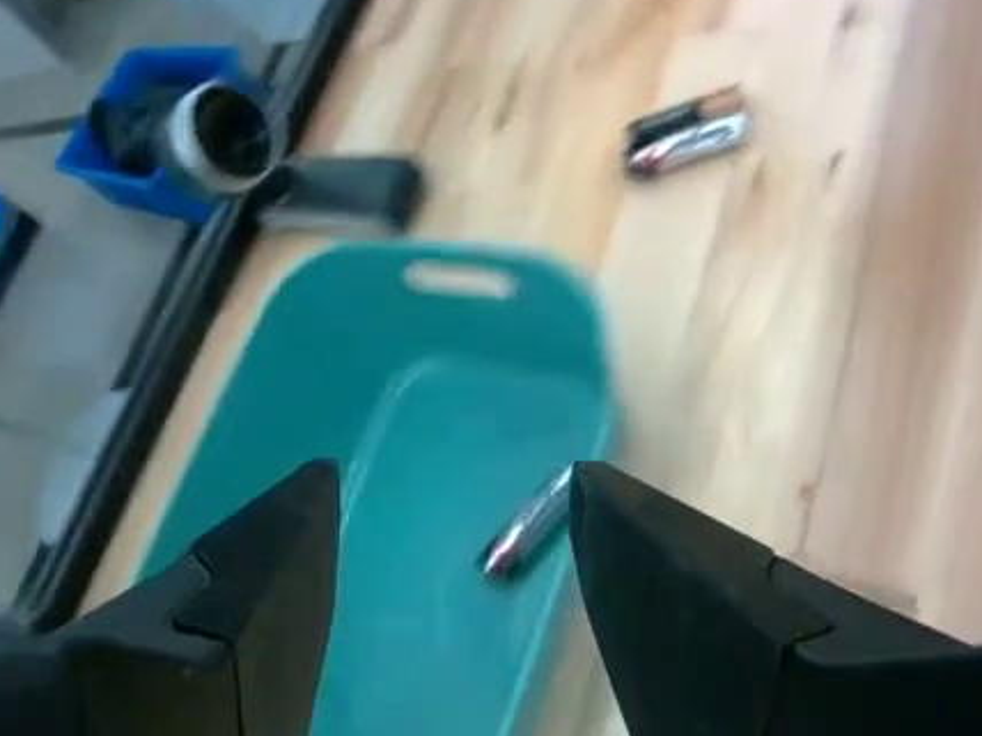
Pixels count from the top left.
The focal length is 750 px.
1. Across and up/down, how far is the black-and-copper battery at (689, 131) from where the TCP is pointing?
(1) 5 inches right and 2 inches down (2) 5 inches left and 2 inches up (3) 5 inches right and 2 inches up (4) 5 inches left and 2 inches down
(3)
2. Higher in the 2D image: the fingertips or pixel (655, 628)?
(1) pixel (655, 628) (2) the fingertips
(2)
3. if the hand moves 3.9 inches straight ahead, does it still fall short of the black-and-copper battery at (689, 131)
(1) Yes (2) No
(1)
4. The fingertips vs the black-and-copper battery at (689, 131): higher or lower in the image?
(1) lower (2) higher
(1)
